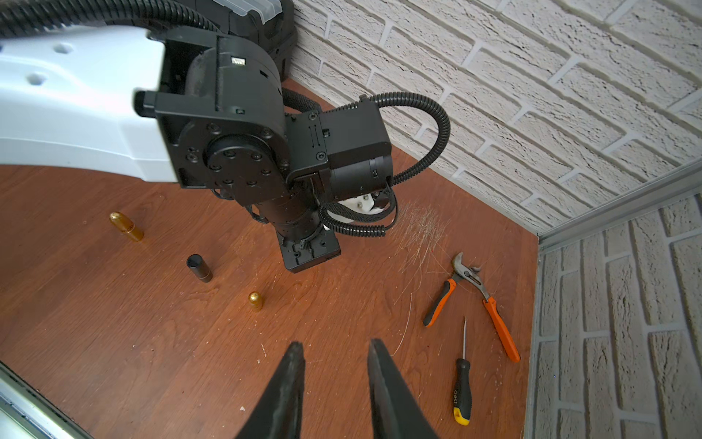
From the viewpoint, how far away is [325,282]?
45.0 centimetres

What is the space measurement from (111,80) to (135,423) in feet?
1.31

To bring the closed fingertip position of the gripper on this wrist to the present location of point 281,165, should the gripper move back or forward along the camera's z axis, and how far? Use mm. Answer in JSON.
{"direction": "forward", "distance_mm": 59}

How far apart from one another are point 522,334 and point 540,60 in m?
0.48

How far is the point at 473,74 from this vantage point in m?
0.49

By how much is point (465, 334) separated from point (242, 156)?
50.5 cm

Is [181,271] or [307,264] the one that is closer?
[307,264]

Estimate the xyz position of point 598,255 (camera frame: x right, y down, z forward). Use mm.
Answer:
(538, 77, 512)

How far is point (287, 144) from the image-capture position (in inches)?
5.66

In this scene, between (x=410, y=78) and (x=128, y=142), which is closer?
(x=128, y=142)

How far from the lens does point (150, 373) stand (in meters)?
0.34

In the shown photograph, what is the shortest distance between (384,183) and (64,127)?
0.571 ft

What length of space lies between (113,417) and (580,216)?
912 millimetres

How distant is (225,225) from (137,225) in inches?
5.41

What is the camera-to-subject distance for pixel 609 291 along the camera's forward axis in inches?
18.02

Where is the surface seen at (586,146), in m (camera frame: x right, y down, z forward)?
(0.480, -0.125, 0.477)

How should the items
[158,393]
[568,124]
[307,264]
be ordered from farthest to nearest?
[568,124]
[158,393]
[307,264]

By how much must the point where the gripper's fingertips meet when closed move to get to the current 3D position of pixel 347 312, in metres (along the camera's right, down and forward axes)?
(0.013, 0.109, 0.340)

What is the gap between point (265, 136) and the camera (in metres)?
0.14

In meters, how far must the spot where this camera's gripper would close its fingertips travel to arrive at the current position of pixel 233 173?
0.11

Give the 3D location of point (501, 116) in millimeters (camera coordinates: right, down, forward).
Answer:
(339, -195, 517)

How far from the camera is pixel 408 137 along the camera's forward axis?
0.65m

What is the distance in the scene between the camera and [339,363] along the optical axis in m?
0.40

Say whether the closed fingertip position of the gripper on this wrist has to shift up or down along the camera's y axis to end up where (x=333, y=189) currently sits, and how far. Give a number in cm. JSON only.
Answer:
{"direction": "up", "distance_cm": 7.0}

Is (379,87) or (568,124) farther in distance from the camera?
(379,87)

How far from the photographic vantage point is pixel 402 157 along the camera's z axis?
635mm

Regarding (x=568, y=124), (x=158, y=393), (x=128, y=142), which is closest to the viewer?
(x=128, y=142)
